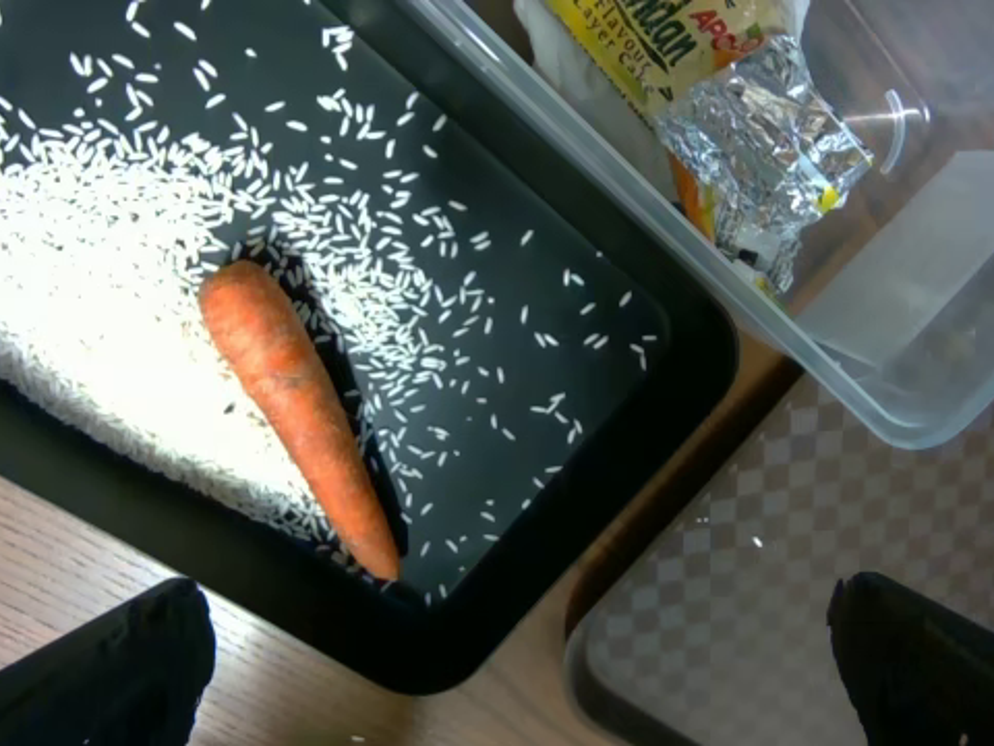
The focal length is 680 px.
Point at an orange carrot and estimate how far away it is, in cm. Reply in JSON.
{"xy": [251, 320], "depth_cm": 21.8}
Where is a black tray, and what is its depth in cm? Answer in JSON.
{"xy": [417, 645], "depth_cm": 28.3}
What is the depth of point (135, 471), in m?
0.250
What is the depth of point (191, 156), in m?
0.225
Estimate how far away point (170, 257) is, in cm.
23.3
